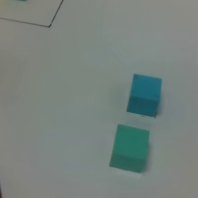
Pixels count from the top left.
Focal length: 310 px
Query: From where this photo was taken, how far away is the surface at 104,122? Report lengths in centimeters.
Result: 40.9
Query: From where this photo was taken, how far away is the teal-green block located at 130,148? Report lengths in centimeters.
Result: 34.9
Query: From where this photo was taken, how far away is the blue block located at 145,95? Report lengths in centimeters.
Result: 39.7
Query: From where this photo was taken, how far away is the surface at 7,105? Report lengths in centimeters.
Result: 41.0
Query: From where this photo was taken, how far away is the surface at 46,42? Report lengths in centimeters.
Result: 49.6
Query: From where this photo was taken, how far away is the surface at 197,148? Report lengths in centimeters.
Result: 39.9
